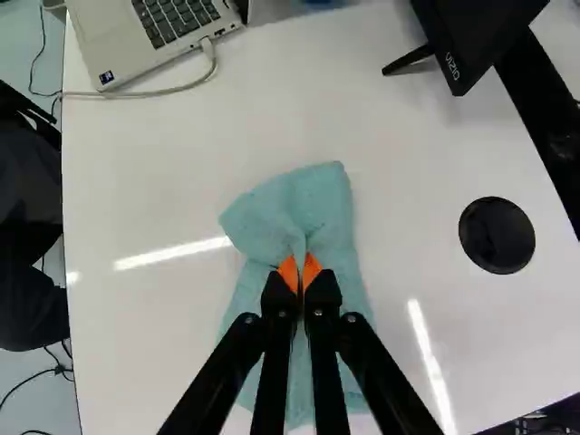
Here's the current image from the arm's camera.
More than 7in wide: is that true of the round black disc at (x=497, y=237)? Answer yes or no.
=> No
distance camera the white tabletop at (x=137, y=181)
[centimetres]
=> ~26.5cm
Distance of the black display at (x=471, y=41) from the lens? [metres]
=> ~0.200m
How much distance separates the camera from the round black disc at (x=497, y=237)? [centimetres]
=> ~24.5cm
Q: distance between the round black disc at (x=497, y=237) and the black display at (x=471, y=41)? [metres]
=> ~0.205m
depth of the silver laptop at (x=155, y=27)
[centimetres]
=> ~29.7cm
